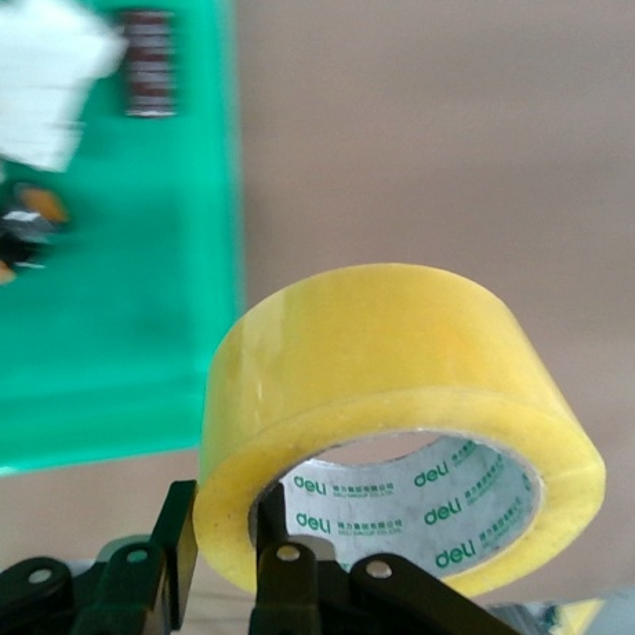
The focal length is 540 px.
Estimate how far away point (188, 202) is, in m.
0.328
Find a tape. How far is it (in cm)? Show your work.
Location: (369, 351)
Edge pixels: (205, 425), (584, 432)
Apparent size = sqrt((584 - 205)**2 + (432 - 425)**2) = 379 px
Real size ~ 9.0 cm
Distance = focal length * real size / apparent size = 540 * 9.0 / 379 = 12.8 cm
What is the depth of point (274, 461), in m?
0.121
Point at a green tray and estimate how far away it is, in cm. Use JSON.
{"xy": [71, 365], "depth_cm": 38.0}
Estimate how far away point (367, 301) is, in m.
0.129
